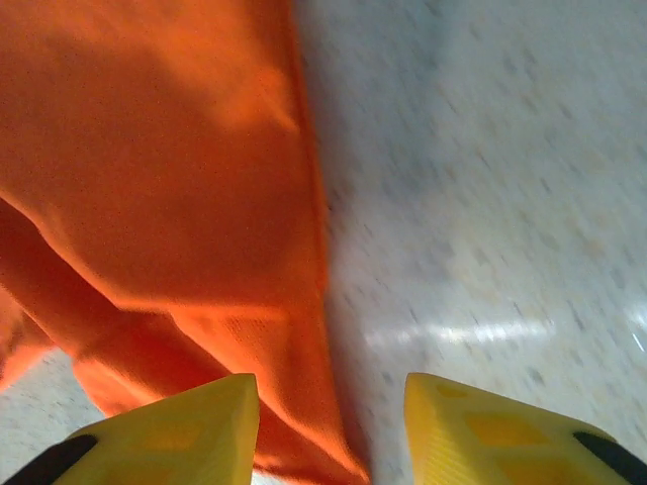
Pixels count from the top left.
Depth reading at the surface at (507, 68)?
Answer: 102 mm
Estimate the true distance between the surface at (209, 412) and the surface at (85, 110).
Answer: 140 mm
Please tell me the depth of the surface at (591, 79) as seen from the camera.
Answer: 96 mm
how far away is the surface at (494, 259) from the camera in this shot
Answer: 118 mm
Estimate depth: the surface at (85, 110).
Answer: 155 mm
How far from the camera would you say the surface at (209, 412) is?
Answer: 71 mm
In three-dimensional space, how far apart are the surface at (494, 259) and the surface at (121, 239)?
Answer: 132 mm
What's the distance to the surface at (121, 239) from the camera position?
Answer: 149 mm
